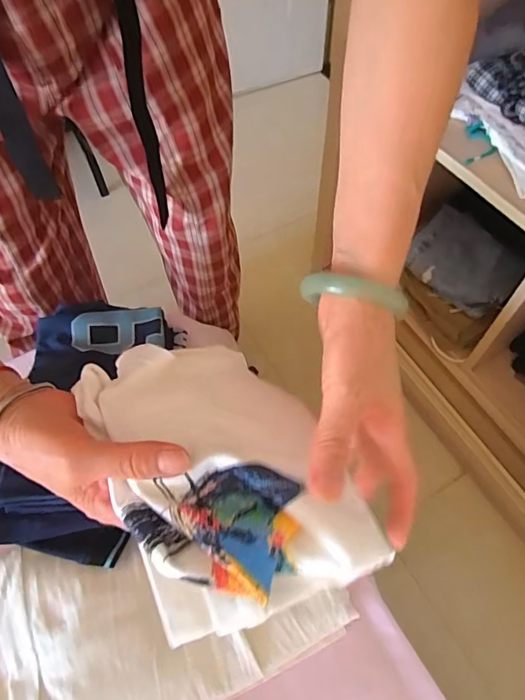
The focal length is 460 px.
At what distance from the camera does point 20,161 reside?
46.1 centimetres

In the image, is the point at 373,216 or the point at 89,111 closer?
the point at 373,216

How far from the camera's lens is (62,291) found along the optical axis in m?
0.672

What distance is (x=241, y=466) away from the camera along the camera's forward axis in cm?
25.7

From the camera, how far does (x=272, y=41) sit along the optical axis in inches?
58.61

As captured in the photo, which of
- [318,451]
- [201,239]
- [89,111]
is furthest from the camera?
[201,239]

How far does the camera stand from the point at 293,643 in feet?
1.282

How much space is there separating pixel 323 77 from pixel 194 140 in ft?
4.941

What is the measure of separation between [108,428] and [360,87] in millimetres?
263

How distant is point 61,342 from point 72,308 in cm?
5.1

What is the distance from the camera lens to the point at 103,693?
0.362m

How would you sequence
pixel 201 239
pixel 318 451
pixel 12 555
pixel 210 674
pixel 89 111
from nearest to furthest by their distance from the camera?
1. pixel 318 451
2. pixel 210 674
3. pixel 12 555
4. pixel 89 111
5. pixel 201 239

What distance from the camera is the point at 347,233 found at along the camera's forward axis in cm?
27.4

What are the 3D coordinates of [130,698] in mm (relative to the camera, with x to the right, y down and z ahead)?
(-105, 276, 362)

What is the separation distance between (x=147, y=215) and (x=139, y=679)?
525 mm

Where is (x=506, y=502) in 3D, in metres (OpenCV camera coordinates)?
(0.442, 0.277, 0.828)

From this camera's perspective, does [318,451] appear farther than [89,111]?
No

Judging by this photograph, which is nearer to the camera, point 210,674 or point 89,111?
point 210,674

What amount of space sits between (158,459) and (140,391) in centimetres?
6.8

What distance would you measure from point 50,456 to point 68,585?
226 millimetres

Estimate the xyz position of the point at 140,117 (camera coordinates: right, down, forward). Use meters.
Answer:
(-0.122, -0.233, 0.457)

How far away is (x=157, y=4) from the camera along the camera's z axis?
424 millimetres

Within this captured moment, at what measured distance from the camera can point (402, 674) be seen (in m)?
0.396
